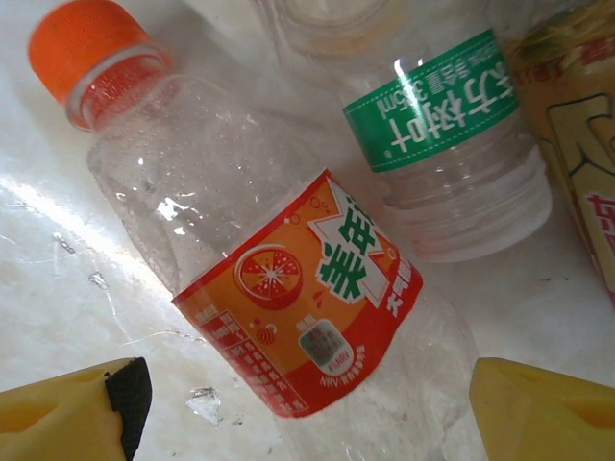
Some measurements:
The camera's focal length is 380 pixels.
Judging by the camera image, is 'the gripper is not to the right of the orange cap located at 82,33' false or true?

false

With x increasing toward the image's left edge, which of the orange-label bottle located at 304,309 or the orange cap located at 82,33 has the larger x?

the orange cap

